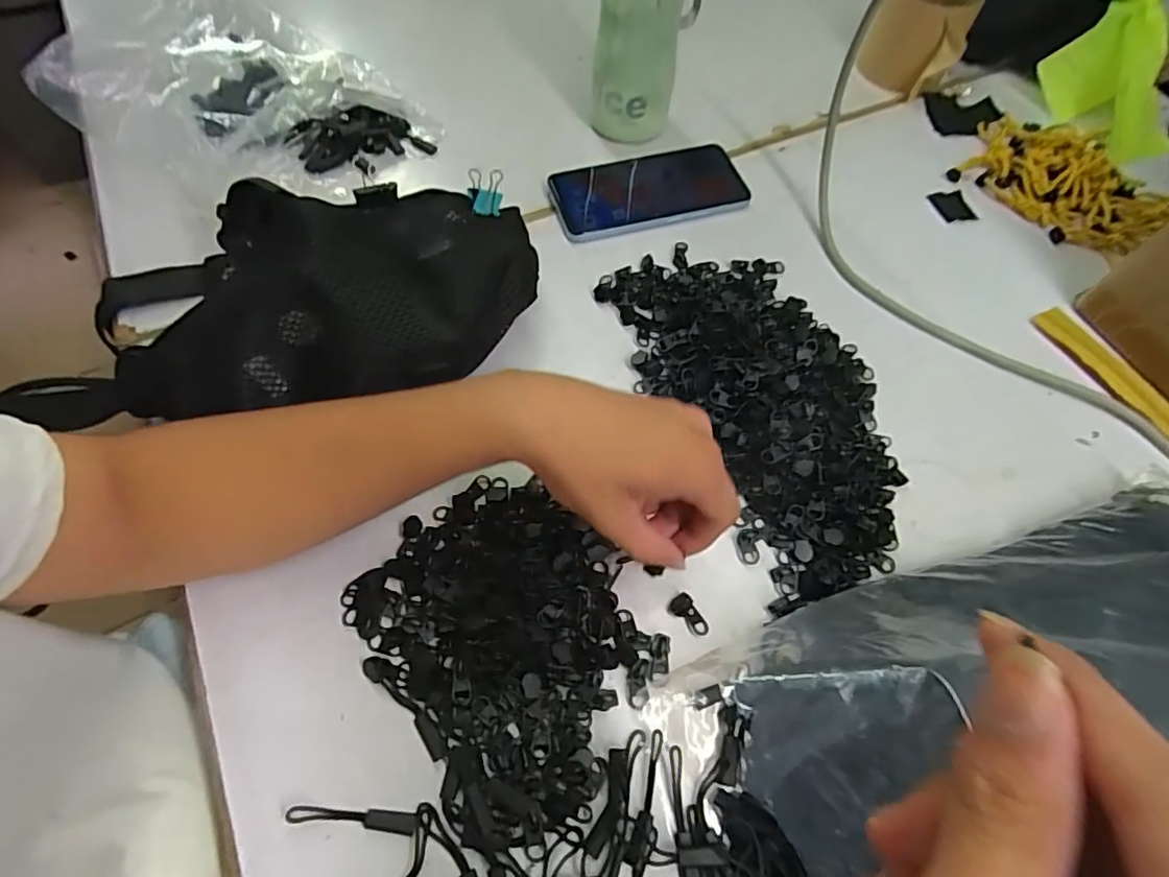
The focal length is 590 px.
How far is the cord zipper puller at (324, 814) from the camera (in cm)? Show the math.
Edges: (285, 812), (417, 824)
Actual size across the line of sight ≈ 6.4 cm
Apparent size = √((417 − 285)² + (824 − 812)²) = 133 px
Depth = focal length × actual size / apparent size = 590 × 6.4 / 133 = 28.4 cm
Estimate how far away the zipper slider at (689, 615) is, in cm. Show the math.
Edges: (671, 599), (708, 632)
Actual size across the line of sight ≈ 2.9 cm
Apparent size = √((708 − 671)² + (632 − 599)²) = 50 px
Depth = focal length × actual size / apparent size = 590 × 2.9 / 50 = 34.2 cm
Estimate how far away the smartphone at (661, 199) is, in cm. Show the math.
Edges: (555, 211), (737, 171)
Actual size across the line of sight ≈ 15.5 cm
Apparent size = √((737 − 555)² + (211 − 171)²) = 186 px
Depth = focal length × actual size / apparent size = 590 × 15.5 / 186 = 49.2 cm
